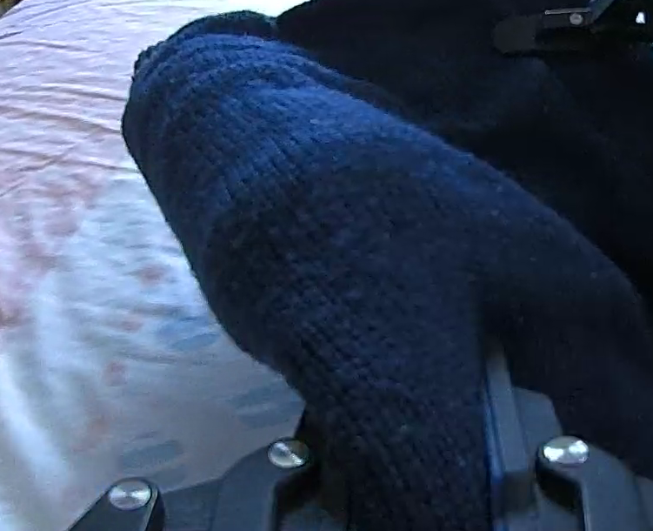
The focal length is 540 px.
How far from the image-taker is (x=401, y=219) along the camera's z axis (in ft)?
0.320

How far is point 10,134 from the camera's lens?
0.366m

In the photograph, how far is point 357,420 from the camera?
8.1cm

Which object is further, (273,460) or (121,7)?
(121,7)

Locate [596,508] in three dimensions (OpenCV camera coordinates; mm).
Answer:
(35, 35, 62)

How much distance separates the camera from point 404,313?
0.090 m

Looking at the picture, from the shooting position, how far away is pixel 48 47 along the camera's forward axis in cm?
48.3

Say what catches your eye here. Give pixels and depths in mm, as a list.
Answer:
- navy knitted garment (443,179): 106 mm

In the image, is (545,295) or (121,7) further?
(121,7)

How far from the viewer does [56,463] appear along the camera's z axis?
7.83 inches

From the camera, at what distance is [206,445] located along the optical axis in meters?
0.212

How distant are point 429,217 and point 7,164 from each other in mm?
357

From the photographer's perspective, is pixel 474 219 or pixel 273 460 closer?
pixel 273 460

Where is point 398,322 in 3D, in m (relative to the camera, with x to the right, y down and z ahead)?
(0.012, 0.010, 0.089)

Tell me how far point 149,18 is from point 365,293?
55.9 cm

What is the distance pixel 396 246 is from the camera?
95mm

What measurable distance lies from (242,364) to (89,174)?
18.4cm

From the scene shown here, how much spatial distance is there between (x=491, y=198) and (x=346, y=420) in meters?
0.058
